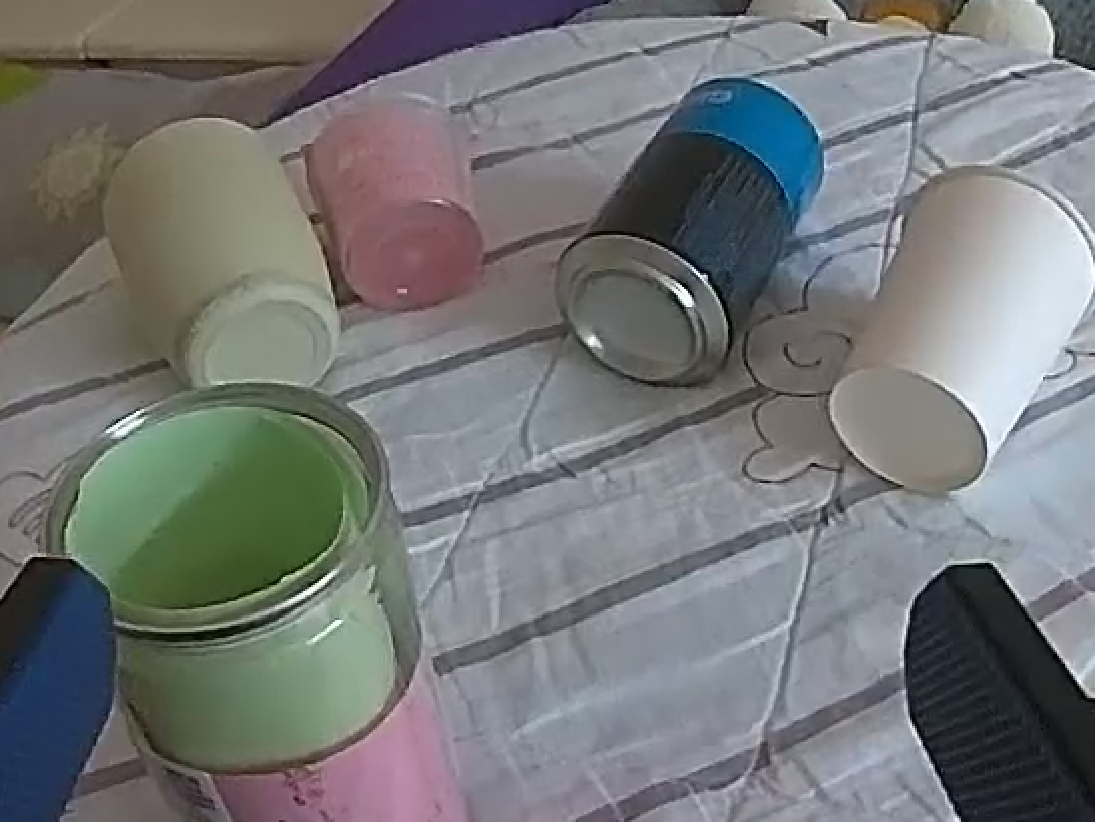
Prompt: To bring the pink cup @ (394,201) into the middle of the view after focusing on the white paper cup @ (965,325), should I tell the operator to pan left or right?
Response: Left

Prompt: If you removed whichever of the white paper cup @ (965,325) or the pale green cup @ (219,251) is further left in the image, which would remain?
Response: The white paper cup

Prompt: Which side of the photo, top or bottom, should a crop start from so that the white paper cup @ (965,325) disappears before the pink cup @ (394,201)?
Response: Bottom

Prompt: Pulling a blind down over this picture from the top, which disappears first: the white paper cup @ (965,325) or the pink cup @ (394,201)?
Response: The pink cup

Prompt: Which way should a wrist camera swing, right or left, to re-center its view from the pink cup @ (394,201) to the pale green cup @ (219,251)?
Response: Left

